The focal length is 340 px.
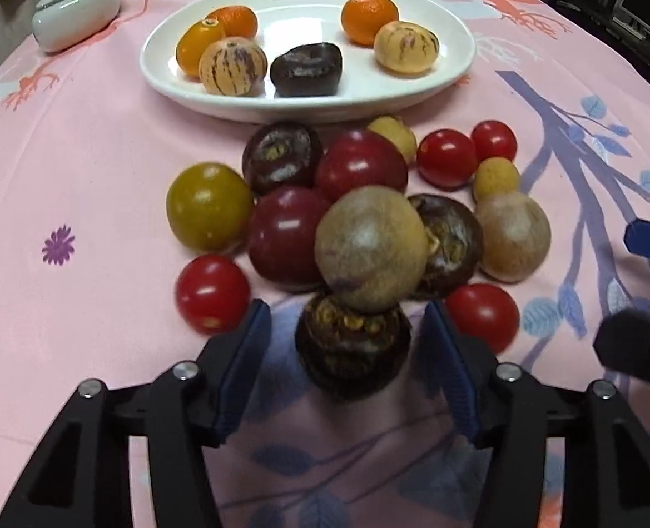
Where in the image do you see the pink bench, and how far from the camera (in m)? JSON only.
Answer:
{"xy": [68, 177], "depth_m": 0.172}

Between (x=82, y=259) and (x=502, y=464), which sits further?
(x=82, y=259)

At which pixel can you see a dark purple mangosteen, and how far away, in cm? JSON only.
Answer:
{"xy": [353, 350], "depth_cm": 10.4}

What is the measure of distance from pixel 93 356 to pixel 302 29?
0.946 feet

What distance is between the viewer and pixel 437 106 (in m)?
0.201

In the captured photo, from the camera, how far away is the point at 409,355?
0.415 feet

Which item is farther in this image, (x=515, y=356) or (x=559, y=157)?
(x=559, y=157)

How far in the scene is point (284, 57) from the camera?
177 mm

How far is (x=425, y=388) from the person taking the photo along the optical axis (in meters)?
0.120

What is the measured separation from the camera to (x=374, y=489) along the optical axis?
0.101m

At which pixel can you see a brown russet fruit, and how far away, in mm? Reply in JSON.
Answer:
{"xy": [371, 249], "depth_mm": 95}

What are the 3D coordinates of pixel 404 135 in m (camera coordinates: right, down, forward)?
(0.039, -0.063, 0.158)

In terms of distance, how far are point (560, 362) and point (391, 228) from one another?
103mm

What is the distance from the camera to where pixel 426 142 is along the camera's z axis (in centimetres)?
15.5

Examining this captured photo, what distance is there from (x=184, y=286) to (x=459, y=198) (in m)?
0.136

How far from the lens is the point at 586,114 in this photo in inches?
8.09

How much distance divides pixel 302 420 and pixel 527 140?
0.210 m

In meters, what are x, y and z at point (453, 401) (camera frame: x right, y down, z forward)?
(0.034, 0.039, 0.085)

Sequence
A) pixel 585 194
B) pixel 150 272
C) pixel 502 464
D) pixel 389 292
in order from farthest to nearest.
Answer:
pixel 585 194, pixel 150 272, pixel 389 292, pixel 502 464

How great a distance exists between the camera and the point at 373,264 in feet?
0.312
